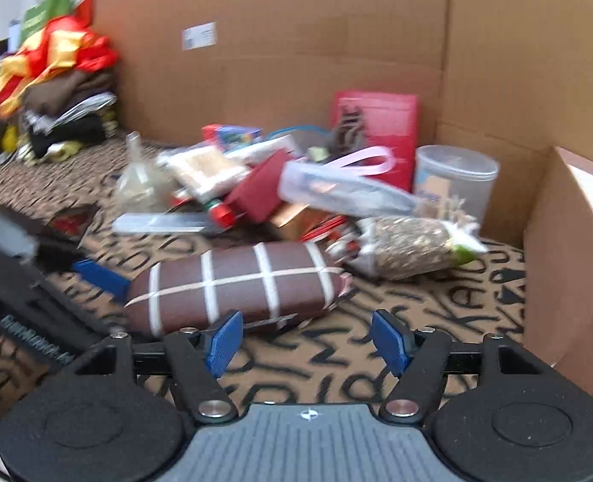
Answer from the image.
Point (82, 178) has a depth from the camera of 18.3 inches.
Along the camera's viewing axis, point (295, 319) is 8.5 inches out.
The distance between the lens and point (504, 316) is 8.8 inches.
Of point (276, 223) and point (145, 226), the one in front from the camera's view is point (276, 223).
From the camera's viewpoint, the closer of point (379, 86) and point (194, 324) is point (194, 324).
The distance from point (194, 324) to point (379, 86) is 13.3 inches.
